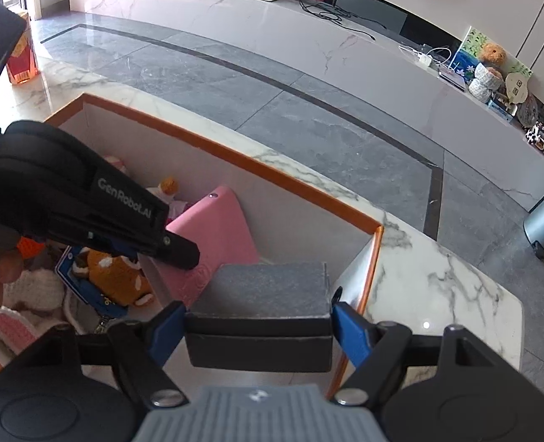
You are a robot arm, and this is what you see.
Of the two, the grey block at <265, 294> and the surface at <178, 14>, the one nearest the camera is the grey block at <265, 294>.
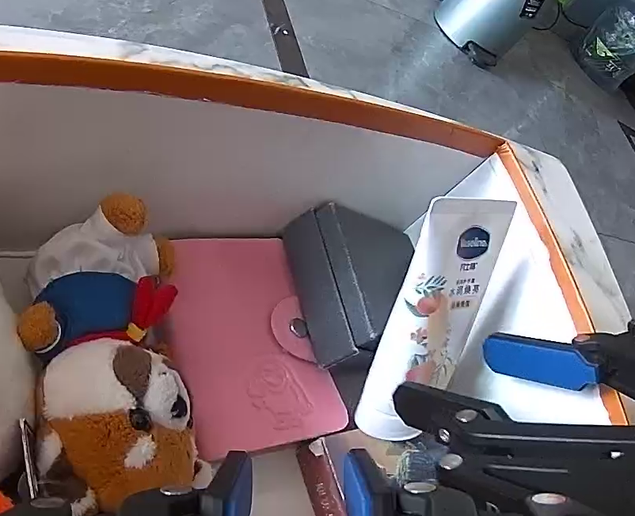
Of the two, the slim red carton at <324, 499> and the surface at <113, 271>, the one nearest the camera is the surface at <113, 271>.
